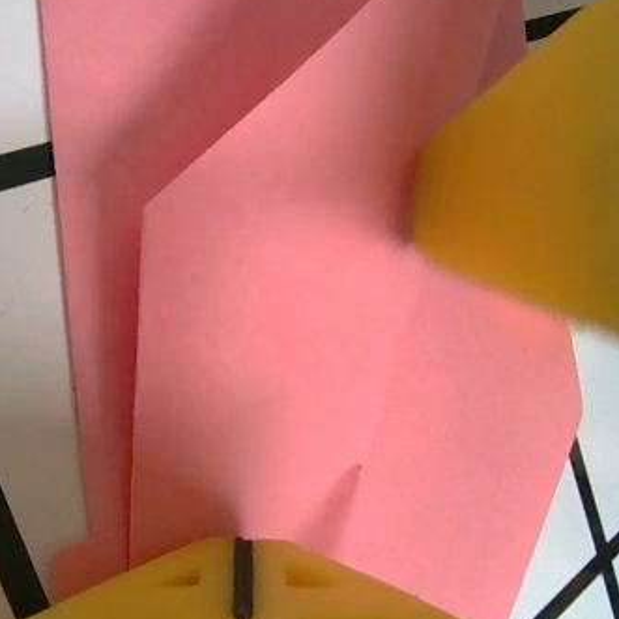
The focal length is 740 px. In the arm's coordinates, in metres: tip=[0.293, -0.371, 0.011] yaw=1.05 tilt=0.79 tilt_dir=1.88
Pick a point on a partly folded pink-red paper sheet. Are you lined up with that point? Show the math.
Partly folded pink-red paper sheet: at (273, 322)
Where the gripper would land, going straight down: (225, 569)
Gap right in the picture ≈ 0.001 m
Gap up in the picture ≈ 0.032 m
Picture right, in the arm's axes = (cos(yaw), sin(yaw)) = (cos(1.05), sin(1.05)) = (0.498, 0.867)
Picture up, in the arm's axes = (-sin(yaw), cos(yaw)) = (-0.867, 0.498)
Move = gap right · picture right + gap up · picture up = 0.001 · (0.498, 0.867) + 0.032 · (-0.867, 0.498) = (-0.027, 0.017) m
Target = tip + move = (0.293, -0.371) + (-0.027, 0.017) = (0.266, -0.354) m
Distance to move = √((-0.027)² + 0.017²) = 0.032 m
Lined up (within 0.02 m)? 0.032 ≥ 0.02, so no
